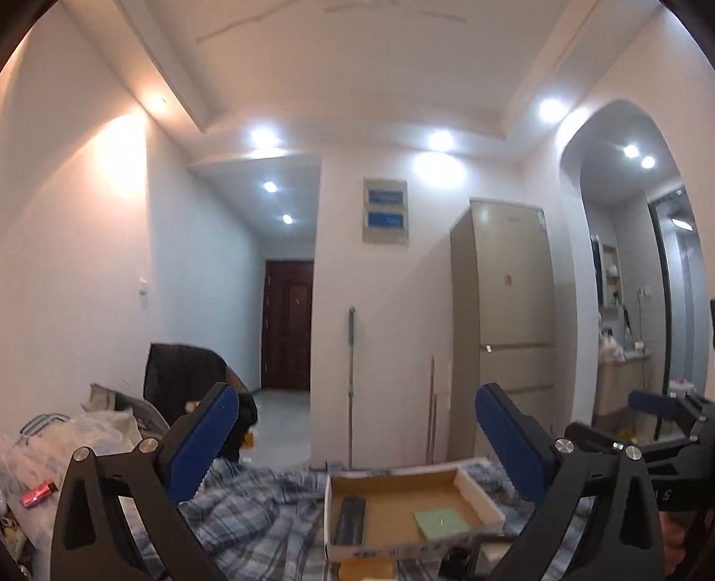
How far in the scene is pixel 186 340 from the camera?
2274mm

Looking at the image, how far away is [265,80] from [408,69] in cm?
97.0

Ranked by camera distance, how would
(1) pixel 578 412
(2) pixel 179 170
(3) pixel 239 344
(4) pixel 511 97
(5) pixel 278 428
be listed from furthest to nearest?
(3) pixel 239 344
(5) pixel 278 428
(2) pixel 179 170
(4) pixel 511 97
(1) pixel 578 412

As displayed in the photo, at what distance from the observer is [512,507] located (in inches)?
12.49

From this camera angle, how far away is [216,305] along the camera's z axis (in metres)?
2.913

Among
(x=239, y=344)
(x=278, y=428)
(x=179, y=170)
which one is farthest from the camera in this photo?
(x=239, y=344)

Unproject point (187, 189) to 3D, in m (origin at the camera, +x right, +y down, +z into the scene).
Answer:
(-1.559, -0.947, 2.159)

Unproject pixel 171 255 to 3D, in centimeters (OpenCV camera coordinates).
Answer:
(-156.7, -31.2, 202.0)

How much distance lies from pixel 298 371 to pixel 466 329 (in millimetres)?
3341

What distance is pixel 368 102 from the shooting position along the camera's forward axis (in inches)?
70.07

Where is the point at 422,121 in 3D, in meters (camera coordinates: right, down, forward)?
(0.468, -1.229, 1.773)

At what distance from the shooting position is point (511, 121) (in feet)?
5.285

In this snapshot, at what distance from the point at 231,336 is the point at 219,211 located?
1.555 meters

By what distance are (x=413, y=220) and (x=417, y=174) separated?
0.407 meters

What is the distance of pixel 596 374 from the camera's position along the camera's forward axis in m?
1.378

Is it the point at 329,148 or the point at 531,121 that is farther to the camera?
the point at 329,148

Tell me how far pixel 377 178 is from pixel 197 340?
2242 mm

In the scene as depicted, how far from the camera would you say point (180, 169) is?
1.988 m

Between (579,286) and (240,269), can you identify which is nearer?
(579,286)

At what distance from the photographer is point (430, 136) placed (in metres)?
1.912

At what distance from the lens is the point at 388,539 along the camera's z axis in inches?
11.01

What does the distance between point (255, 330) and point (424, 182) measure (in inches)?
131.33

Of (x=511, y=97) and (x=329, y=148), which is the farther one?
(x=329, y=148)
